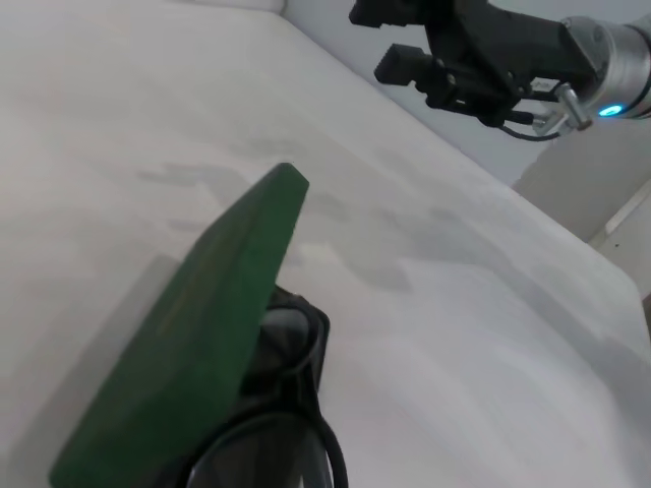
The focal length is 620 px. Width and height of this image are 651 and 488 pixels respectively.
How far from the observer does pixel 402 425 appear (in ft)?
1.04

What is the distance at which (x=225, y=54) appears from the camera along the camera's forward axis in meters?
0.61

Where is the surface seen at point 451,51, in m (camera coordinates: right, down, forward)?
(0.072, -0.106, 0.338)

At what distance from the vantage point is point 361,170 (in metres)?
0.57

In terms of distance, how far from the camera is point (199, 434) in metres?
0.16

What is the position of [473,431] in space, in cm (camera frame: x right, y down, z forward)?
(8.6, 10.3, 34.8)

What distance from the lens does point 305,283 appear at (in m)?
0.37

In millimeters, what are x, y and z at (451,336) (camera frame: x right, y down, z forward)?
(89, 60, 420)

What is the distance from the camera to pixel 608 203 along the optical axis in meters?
1.58

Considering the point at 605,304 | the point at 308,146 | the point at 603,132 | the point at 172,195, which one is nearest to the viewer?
the point at 172,195

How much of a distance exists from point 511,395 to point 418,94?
51.3 centimetres

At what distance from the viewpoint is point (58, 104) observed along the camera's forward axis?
377 mm

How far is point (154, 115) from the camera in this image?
43.4 centimetres

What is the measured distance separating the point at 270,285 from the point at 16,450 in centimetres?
9.7

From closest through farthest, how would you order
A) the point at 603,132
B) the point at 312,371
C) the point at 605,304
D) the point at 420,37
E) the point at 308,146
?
the point at 312,371 → the point at 308,146 → the point at 605,304 → the point at 420,37 → the point at 603,132

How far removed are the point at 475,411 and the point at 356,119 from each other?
404 millimetres

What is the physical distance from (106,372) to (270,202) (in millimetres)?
92

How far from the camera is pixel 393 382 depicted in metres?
0.34

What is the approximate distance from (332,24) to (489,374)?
581mm

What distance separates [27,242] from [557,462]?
0.31m

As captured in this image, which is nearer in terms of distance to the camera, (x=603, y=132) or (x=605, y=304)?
(x=605, y=304)

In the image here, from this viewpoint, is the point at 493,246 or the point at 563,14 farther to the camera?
the point at 563,14

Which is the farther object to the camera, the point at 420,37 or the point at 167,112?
the point at 420,37
